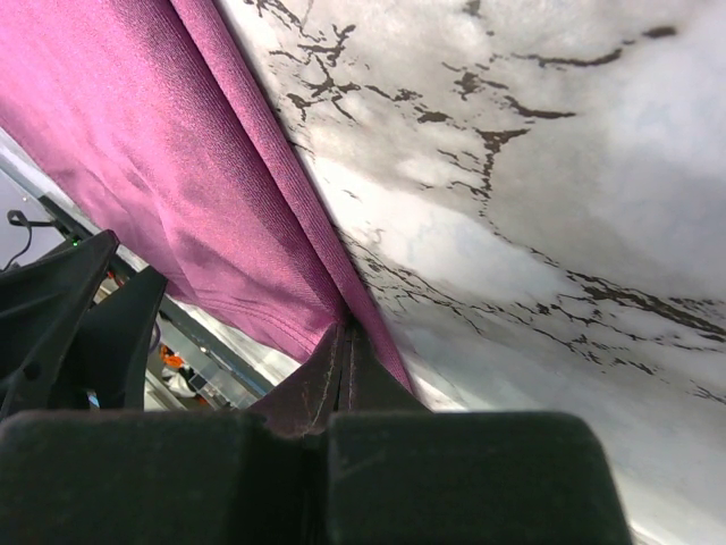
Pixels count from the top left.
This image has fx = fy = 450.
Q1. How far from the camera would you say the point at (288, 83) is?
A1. 85 millimetres

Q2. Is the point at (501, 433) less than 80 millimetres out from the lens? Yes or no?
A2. yes

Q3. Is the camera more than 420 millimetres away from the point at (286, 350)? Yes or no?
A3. no

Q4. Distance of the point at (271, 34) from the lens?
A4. 79 millimetres

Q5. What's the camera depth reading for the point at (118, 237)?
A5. 279 millimetres

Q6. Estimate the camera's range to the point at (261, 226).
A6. 133 millimetres

